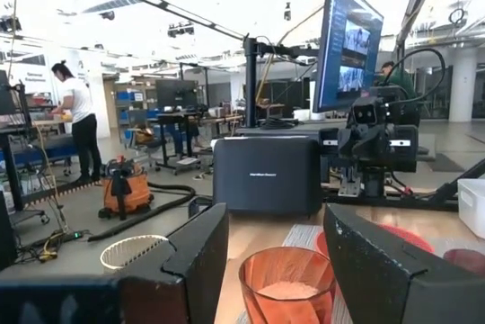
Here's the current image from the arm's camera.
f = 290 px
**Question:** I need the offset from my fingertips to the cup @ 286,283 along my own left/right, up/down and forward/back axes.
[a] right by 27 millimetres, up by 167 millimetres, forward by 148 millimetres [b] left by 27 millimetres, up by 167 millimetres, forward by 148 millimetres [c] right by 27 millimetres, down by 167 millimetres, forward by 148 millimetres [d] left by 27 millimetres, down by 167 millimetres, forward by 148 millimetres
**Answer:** c

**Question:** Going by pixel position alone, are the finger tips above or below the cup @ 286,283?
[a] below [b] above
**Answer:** b

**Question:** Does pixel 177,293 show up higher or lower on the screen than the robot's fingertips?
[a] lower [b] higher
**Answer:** a

